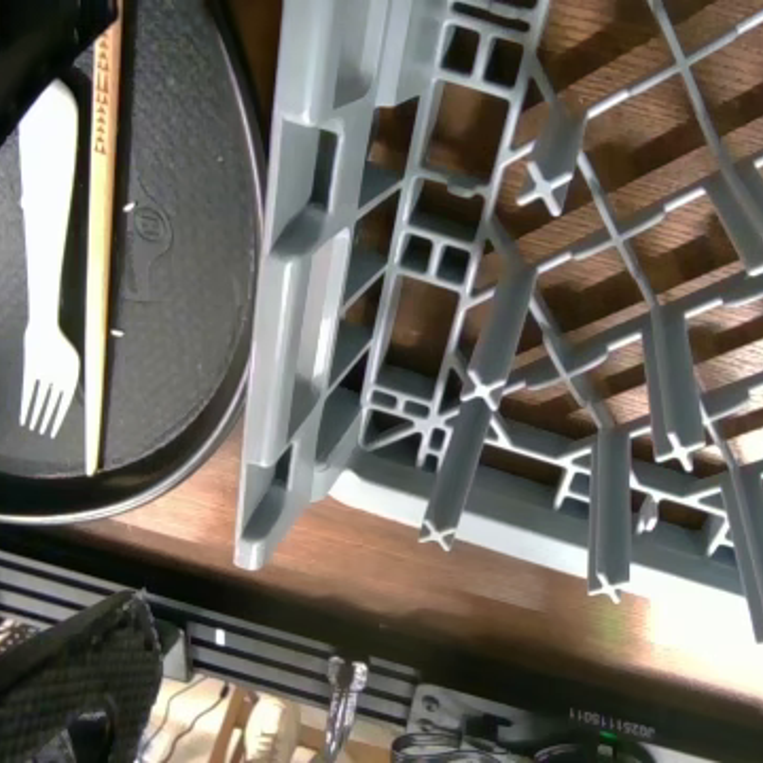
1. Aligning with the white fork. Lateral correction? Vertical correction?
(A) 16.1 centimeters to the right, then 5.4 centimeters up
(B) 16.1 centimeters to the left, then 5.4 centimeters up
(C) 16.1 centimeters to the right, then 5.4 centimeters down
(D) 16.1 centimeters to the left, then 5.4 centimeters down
B
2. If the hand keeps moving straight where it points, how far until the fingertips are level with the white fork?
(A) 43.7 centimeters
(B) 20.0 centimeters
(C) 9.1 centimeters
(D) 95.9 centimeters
B
